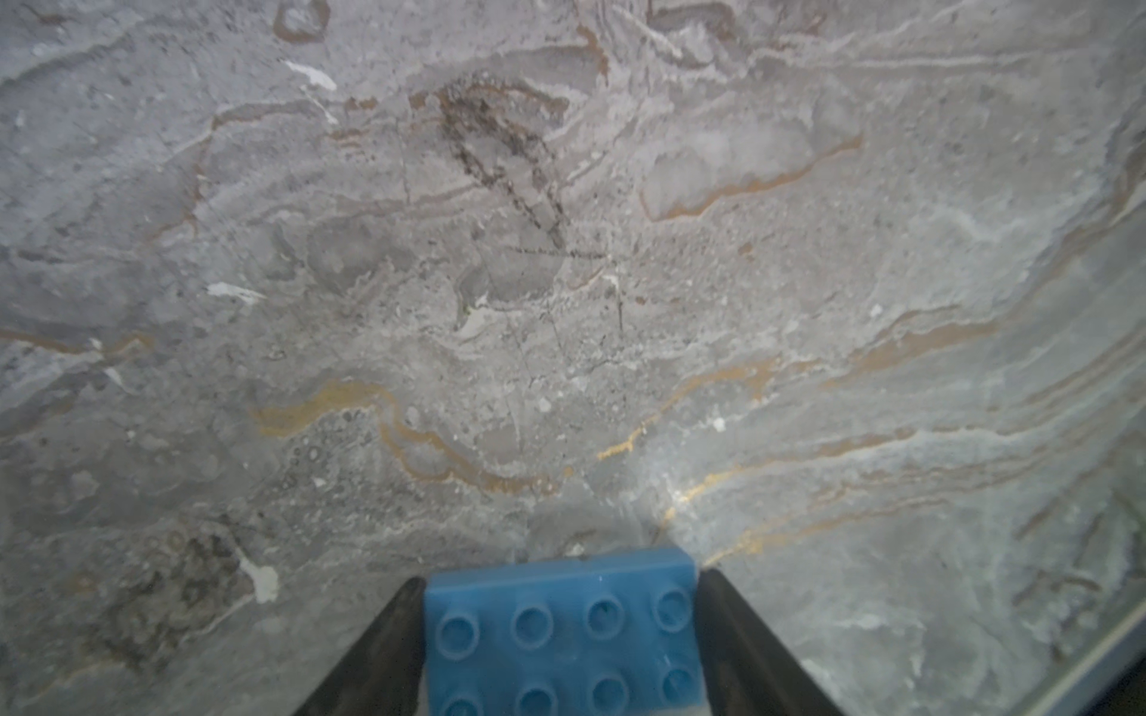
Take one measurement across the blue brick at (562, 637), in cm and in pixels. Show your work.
True size ≈ 6.0 cm
Opposite edges: (427, 649), (693, 627)
Size in the image = √((693 − 427)² + (649 − 627)²) = 267 px
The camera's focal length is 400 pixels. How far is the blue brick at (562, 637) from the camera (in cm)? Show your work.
Distance from the camera = focal length × true size ÷ size in the image = 400 × 6.0 ÷ 267 = 9.0 cm
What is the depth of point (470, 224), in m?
0.104
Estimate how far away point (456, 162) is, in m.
0.104
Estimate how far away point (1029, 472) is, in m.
0.116
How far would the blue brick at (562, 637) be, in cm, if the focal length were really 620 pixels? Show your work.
Distance from the camera = focal length × true size ÷ size in the image = 620 × 6.0 ÷ 267 = 13.9 cm
